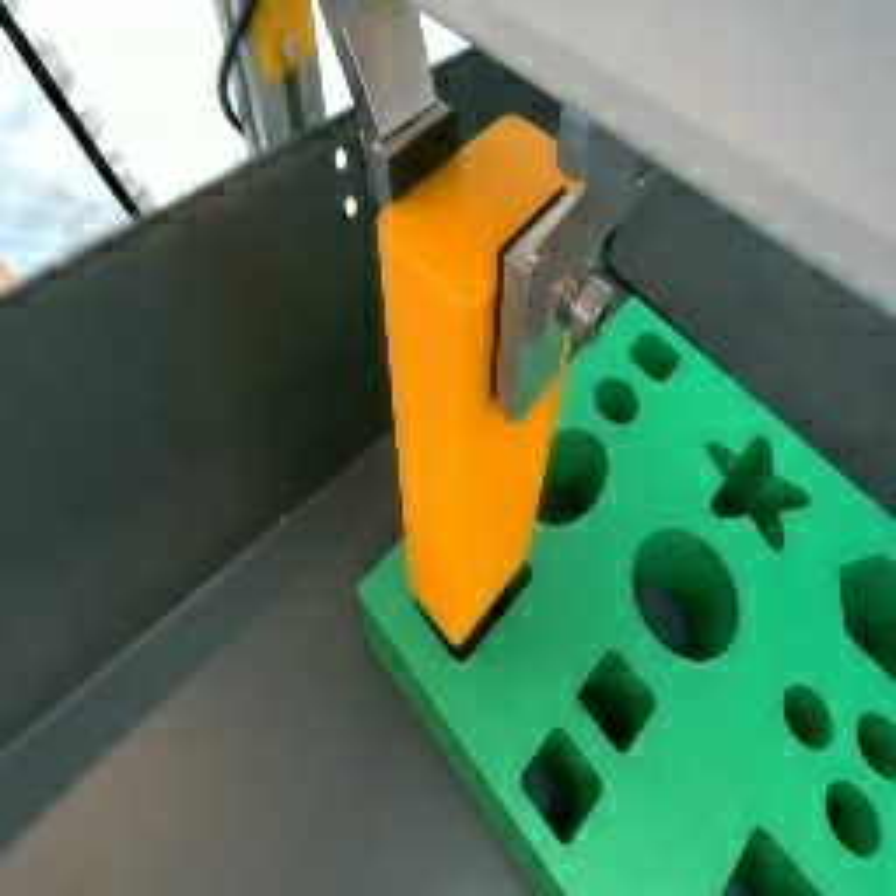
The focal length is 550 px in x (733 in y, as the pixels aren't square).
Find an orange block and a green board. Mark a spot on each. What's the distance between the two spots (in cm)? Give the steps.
Orange block: at (470, 477), depth ≈ 15.7 cm
Green board: at (687, 687), depth ≈ 24.5 cm
Offset in the image plane ≈ 12.8 cm
Depth offset = 24.5 - 15.7 = 8.8 cm
Total distance = sqrt(offset in the image plane^2 + depth offset^2) = sqrt(12.8^2 + 8.8^2) = 15.5 cm
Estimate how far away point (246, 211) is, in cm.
25.4
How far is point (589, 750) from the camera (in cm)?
23.3
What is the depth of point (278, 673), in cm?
29.2
